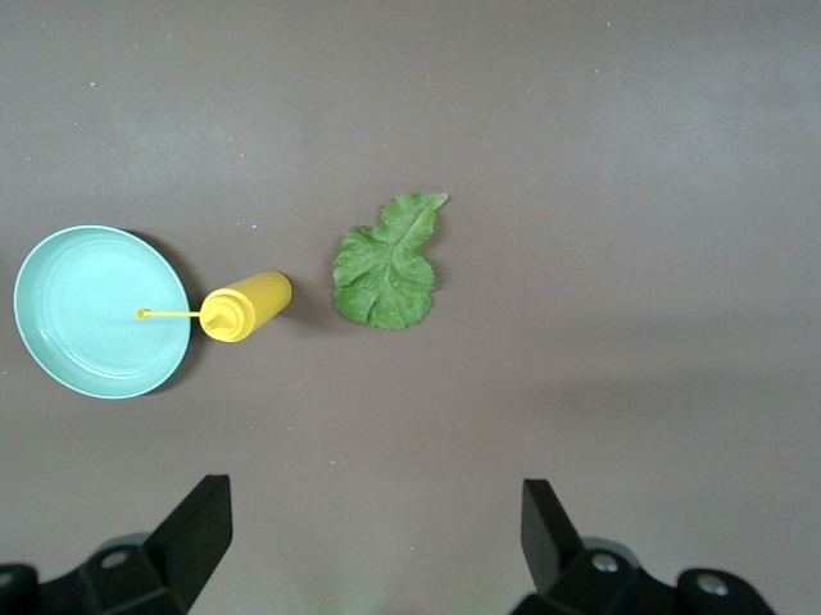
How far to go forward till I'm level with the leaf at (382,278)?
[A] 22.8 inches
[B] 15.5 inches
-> B
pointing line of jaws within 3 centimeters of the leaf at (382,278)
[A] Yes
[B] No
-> B
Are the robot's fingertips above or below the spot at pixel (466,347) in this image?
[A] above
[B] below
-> B
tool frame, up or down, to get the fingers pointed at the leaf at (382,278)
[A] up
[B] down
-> A
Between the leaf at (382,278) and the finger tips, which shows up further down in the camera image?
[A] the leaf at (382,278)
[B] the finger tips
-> B
